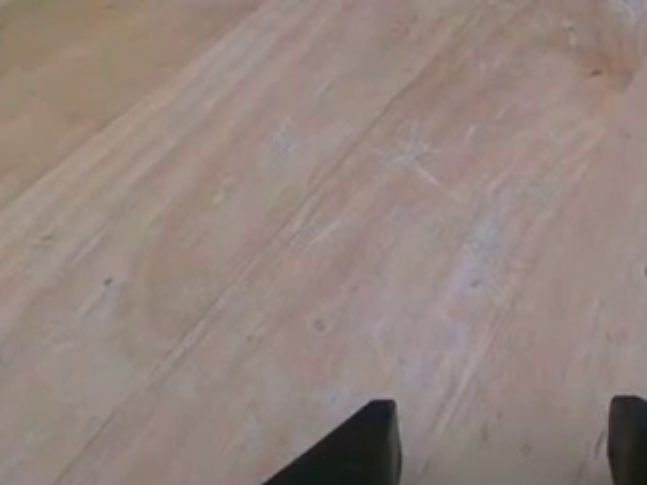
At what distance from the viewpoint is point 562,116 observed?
0.517 ft

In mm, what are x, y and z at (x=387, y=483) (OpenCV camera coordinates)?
(8, 32, 90)

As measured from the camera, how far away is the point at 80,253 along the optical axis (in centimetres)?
13.5

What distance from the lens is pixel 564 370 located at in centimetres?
11.6

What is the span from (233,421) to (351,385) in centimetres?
2.0

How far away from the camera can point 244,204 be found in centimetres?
14.2

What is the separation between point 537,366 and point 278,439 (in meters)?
0.046

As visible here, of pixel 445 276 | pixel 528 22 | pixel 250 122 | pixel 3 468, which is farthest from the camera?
pixel 528 22

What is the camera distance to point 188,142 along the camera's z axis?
0.153 meters

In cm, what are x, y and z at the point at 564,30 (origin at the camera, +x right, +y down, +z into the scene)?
(6.3, -5.5, 17.8)

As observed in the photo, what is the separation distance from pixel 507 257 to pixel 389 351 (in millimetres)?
32

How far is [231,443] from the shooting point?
0.363ft

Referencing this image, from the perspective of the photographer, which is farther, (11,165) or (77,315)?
(11,165)

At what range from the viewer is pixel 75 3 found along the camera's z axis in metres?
0.183

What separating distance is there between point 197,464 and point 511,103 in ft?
0.348

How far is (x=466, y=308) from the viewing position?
0.410 ft

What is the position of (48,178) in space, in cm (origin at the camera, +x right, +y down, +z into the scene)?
(-5.3, -1.2, 14.7)

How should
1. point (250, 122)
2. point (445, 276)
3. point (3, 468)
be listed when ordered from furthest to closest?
point (250, 122)
point (445, 276)
point (3, 468)

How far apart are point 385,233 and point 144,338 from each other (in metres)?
0.048

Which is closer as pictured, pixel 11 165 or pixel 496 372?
pixel 496 372

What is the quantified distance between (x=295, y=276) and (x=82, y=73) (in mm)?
74

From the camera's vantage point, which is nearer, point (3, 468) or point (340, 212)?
point (3, 468)

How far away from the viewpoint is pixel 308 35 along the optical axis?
176 millimetres
